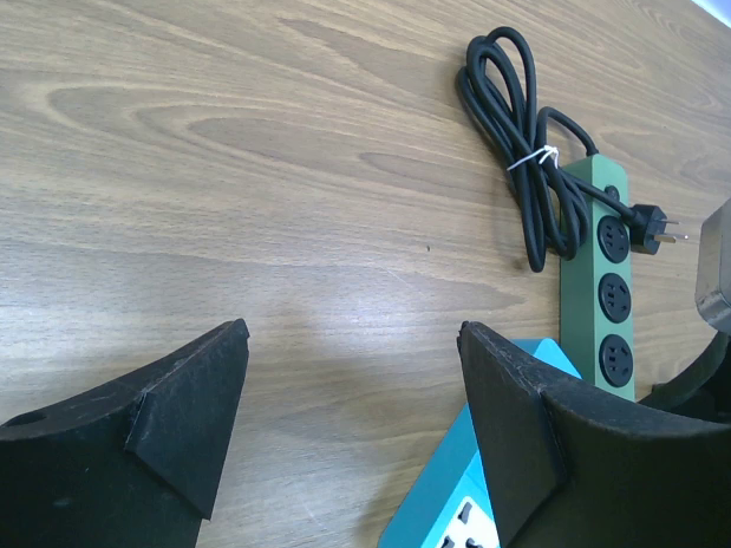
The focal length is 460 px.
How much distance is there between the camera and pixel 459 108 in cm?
32.1

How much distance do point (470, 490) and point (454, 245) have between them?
14.4 cm

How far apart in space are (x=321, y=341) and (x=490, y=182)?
0.559 feet

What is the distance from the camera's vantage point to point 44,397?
0.585 ft

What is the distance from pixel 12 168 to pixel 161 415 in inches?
6.11

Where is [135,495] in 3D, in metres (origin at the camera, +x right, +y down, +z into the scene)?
(-0.041, 0.040, 0.082)

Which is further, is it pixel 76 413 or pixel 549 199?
pixel 549 199

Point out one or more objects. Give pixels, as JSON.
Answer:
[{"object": "bundled black cord", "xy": [521, 119]}]

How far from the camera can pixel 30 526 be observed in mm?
61

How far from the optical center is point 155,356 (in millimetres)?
200

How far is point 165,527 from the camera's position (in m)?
0.093

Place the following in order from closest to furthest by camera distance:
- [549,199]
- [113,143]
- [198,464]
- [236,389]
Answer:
[198,464]
[236,389]
[113,143]
[549,199]

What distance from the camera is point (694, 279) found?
447mm

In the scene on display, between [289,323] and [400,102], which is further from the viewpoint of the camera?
[400,102]

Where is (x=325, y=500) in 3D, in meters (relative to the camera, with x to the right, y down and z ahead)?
(-0.020, 0.112, 0.226)

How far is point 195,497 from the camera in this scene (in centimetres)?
10.8

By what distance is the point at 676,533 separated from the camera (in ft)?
0.164

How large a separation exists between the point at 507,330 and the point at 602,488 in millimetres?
256
